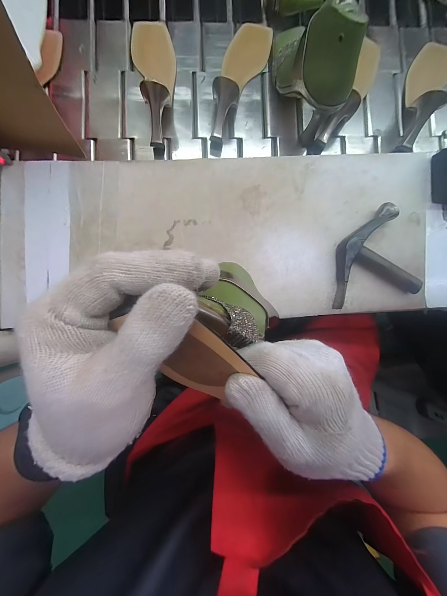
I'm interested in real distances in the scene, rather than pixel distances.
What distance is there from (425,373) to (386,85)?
2.378ft

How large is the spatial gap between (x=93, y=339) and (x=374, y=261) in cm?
37.0

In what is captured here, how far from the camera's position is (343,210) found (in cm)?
34.4

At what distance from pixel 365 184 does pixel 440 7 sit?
1.509ft

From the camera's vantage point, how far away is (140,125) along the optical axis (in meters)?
0.389

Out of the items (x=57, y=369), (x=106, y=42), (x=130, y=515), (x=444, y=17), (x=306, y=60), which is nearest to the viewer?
(x=57, y=369)

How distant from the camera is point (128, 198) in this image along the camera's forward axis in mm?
330

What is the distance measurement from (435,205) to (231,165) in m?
0.330

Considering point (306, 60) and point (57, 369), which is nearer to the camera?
point (57, 369)

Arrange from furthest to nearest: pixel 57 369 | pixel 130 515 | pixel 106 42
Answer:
pixel 106 42 > pixel 130 515 > pixel 57 369

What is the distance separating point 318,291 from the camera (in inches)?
13.32

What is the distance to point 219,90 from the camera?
34.6 centimetres

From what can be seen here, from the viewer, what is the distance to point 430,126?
0.423m

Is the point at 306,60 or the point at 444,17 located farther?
the point at 444,17

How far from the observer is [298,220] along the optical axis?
0.340 meters

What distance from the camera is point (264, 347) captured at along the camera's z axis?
15.1cm

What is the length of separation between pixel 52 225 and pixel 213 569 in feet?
1.393

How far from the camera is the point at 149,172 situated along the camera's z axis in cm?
33.1

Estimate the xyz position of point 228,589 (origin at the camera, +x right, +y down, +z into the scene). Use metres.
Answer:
(0.003, 0.199, 0.149)

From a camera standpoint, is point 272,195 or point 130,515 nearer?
point 130,515

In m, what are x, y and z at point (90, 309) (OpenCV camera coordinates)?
(-0.067, 0.006, 0.110)

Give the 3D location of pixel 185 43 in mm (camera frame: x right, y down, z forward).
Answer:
(-70, -466, 401)

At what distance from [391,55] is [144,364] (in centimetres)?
70.1
